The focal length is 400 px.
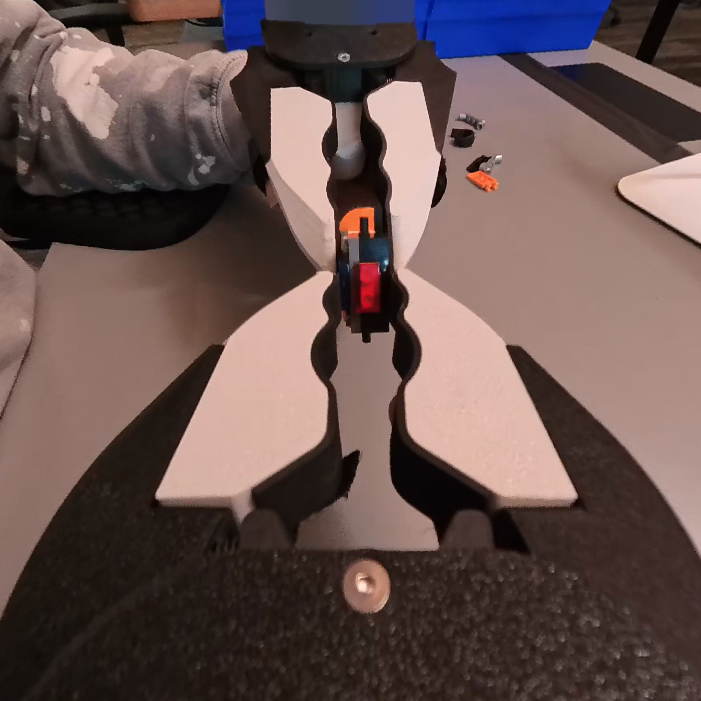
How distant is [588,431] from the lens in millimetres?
74

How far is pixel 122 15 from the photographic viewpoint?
0.65 m

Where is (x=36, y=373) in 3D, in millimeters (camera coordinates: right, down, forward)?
(-183, 11, 248)

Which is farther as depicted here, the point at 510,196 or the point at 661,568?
the point at 510,196

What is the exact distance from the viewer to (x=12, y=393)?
0.788ft

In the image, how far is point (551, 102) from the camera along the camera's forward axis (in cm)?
46.5

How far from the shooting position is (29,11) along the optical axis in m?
0.28

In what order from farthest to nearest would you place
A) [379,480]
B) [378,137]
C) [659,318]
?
1. [659,318]
2. [379,480]
3. [378,137]

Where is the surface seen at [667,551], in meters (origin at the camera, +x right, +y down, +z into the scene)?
(0.045, 0.028, 0.059)

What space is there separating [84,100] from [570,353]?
37.4 centimetres

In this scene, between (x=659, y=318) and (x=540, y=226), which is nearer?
(x=659, y=318)

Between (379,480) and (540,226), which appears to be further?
(540,226)

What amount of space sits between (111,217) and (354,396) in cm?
24.1

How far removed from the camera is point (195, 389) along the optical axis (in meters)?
0.09

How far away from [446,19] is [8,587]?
0.72 meters

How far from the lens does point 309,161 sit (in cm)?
15.2

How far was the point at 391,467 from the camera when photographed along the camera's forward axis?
3.31 inches

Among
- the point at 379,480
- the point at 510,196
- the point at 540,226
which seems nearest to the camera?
the point at 379,480

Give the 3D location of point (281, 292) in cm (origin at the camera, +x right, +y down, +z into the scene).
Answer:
(-4.7, -4.3, 28.1)

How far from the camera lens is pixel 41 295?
286mm

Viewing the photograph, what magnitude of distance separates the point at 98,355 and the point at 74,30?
0.26 m

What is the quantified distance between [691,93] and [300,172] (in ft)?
2.06

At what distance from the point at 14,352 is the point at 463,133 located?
0.42 metres
